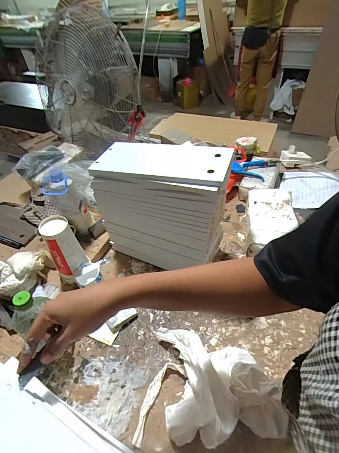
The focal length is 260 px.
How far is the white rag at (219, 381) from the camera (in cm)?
44.8
